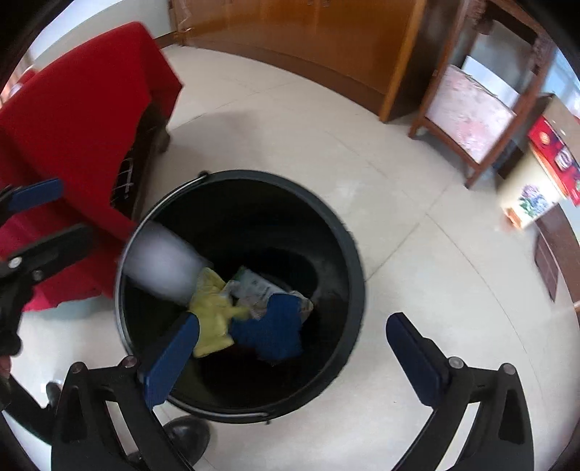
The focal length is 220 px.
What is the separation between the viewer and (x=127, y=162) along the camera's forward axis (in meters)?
0.40

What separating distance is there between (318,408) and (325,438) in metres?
0.07

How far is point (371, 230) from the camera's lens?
48.7cm

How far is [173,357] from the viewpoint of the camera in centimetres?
7.7

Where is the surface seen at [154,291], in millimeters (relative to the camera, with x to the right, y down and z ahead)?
(-163, 49, 223)

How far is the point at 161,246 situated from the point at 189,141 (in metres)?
0.54

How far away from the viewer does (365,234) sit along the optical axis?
0.48m

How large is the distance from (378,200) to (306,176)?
193 millimetres

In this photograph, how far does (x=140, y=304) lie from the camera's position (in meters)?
0.19

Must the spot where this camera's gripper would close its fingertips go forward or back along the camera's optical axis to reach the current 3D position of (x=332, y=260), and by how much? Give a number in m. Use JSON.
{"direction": "forward", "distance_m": 0.103}

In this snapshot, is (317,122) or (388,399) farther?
(317,122)

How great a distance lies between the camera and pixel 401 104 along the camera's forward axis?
638mm

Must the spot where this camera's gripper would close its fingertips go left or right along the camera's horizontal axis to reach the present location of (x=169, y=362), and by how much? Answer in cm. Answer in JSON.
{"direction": "left", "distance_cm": 5.2}

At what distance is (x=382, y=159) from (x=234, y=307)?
1.894ft

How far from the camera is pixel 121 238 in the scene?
0.23m

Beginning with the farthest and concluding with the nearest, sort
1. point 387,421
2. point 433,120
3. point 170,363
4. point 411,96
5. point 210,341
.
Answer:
point 411,96 → point 433,120 → point 387,421 → point 210,341 → point 170,363

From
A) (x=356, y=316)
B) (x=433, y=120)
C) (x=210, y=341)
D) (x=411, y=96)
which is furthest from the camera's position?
(x=411, y=96)

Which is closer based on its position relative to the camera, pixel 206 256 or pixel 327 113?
pixel 206 256

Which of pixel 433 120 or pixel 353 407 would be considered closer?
pixel 353 407

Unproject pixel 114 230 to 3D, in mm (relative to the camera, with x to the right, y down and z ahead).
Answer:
(-229, -24, 217)

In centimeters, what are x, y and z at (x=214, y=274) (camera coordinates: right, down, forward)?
(-11.8, 3.7, 31.8)

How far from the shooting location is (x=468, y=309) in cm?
41.6

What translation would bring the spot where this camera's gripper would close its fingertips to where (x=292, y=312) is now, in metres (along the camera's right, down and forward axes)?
(-0.002, 0.046, 0.156)

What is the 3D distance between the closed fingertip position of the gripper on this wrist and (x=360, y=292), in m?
0.08

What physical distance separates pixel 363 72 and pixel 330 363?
0.88 meters

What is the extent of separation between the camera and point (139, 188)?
39.2 cm

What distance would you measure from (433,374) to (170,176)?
26.15 inches
